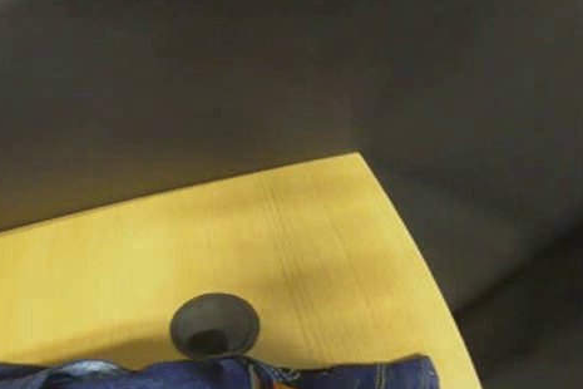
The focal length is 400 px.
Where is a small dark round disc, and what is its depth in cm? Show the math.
Position in the image: (215, 325)
Opposite edges: (169, 328), (259, 323)
Span in the image = sqrt((259 - 169)^2 + (328 - 323)^2) = 90 px
True span ≈ 5.2 cm
Depth = focal length * true span / span in the image = 400 * 5.2 / 90 = 23.1 cm
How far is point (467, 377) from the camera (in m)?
0.185
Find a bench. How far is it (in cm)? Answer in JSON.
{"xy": [133, 266], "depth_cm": 25.4}
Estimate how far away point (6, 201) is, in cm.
24.6
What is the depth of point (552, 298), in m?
0.327
